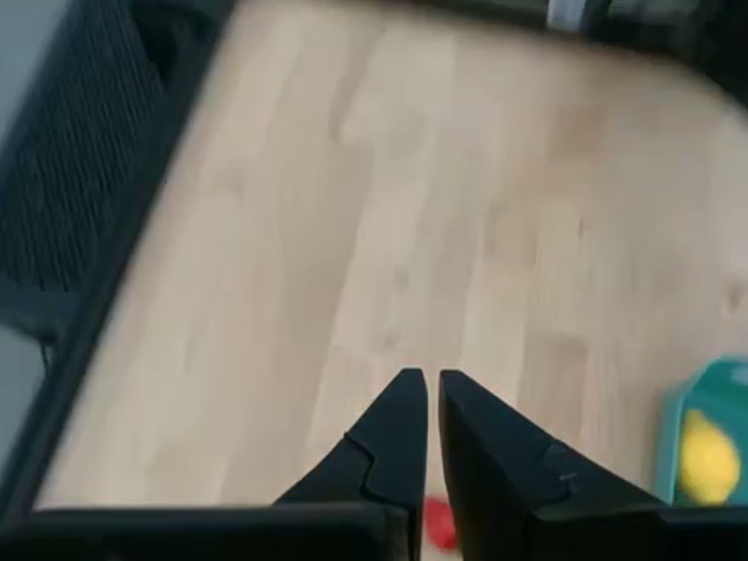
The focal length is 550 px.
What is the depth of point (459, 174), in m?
0.451
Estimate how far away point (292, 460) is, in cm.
36.8
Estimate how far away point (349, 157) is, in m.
0.450
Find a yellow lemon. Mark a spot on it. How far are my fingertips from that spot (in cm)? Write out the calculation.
Where the fingertips would meet: pixel (437, 398), depth ≈ 11.0 cm
Yellow lemon: pixel (710, 460), depth ≈ 34.2 cm
Ahead = object depth − fingertip depth = 34.2 − 11.0 = 23.2 cm
Right of the fingertips ≈ 19.4 cm
Down from the fingertips ≈ 8.0 cm
Straight-line distance = √(ahead² + right² + down²) = √(23.2² + 19.4² + 8.0²) = 31.3 cm
